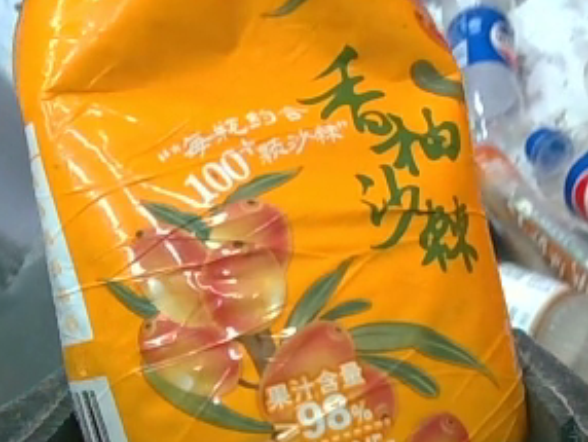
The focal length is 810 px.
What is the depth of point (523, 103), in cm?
62.7
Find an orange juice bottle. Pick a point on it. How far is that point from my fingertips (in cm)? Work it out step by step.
Where the fingertips would meet: at (328, 348), depth ≈ 14.9 cm
Orange juice bottle: at (297, 389), depth ≈ 9.1 cm
Forward = object depth − fingertip depth = 9.1 − 14.9 = -5.8 cm
Right of the fingertips ≈ -0.1 cm
Down from the fingertips ≈ -0.3 cm
Distance = √(forward² + right² + down²) = √((-5.8)² + (-0.1)² + (-0.3)²) = 5.8 cm
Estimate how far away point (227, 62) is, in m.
0.098
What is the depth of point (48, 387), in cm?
11.4
